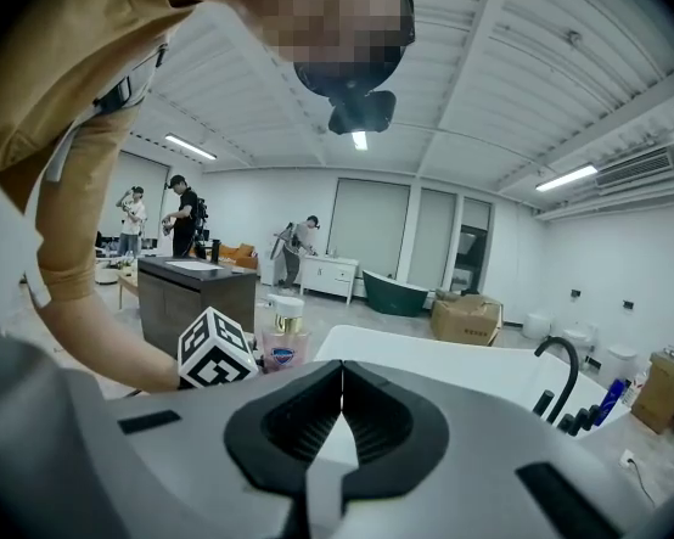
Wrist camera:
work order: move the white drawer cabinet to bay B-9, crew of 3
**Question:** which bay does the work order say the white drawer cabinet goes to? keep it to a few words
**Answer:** bay B-9

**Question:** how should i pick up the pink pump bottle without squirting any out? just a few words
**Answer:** grip its body, not the pump

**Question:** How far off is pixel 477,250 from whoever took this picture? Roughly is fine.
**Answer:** Depth: 331 centimetres.

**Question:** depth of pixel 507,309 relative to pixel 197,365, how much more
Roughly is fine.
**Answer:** I'd say 286 centimetres.

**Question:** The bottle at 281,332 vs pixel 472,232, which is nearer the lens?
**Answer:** That's the bottle at 281,332.

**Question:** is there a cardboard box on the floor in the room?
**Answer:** yes, there's a cardboard box on the floor.

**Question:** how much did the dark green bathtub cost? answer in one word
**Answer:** unknown

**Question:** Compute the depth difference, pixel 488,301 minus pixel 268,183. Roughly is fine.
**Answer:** Approximately -199 centimetres.

